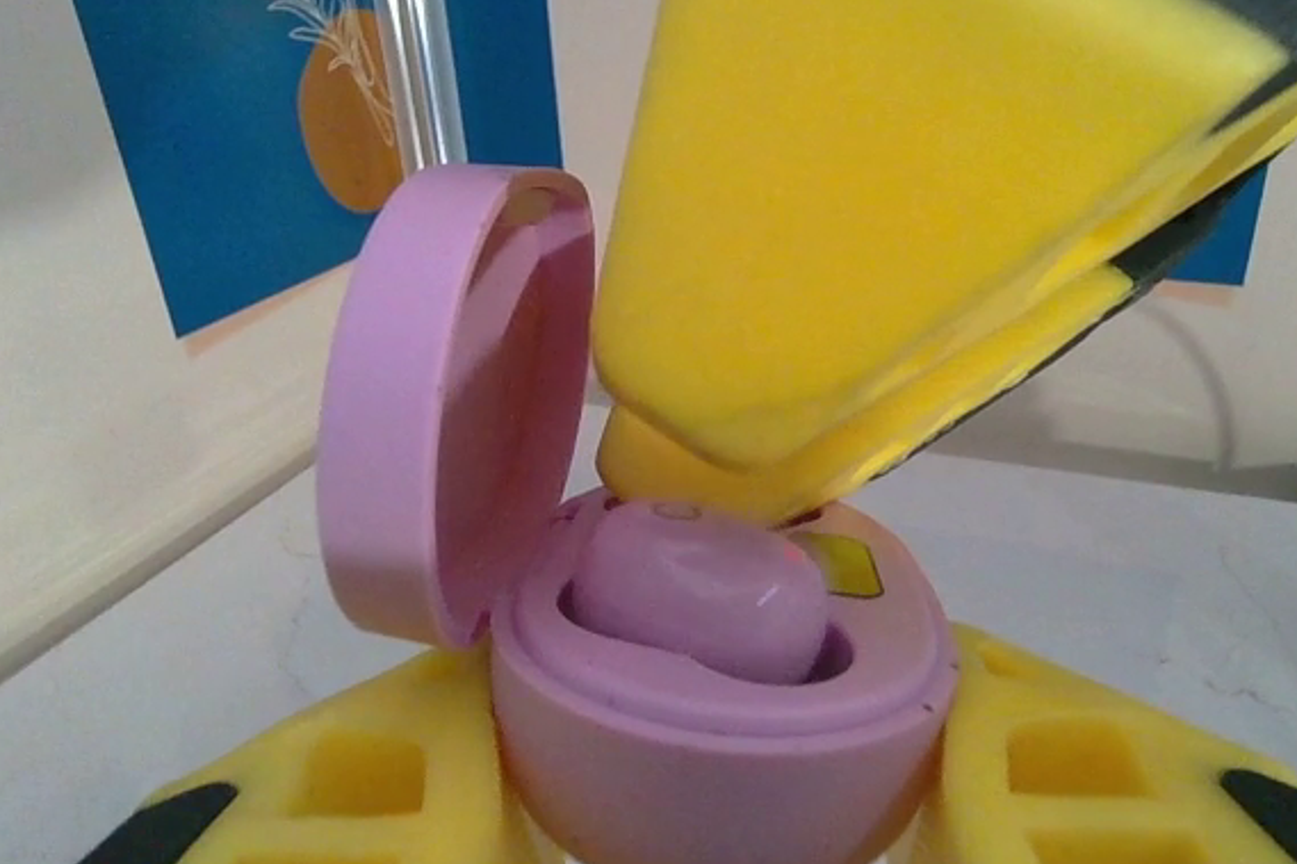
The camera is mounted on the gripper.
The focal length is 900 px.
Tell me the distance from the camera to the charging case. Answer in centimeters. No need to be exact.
6
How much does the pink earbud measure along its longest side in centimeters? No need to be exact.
2
